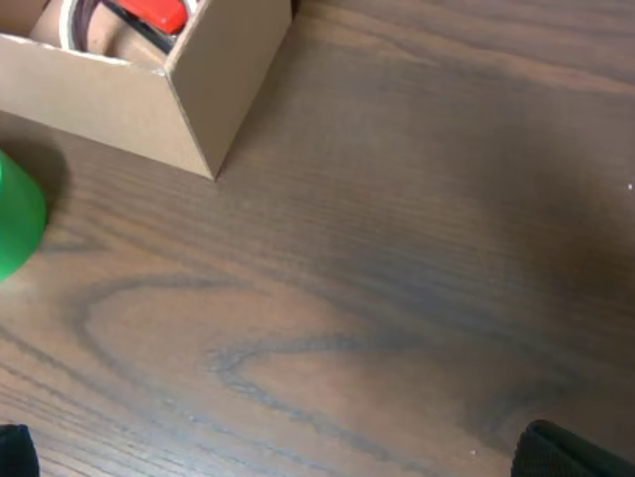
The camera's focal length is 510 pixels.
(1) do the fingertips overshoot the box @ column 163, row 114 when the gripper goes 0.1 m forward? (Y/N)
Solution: N.
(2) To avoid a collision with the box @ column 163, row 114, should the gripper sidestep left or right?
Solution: right
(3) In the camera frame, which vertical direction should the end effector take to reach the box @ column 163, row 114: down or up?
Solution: up
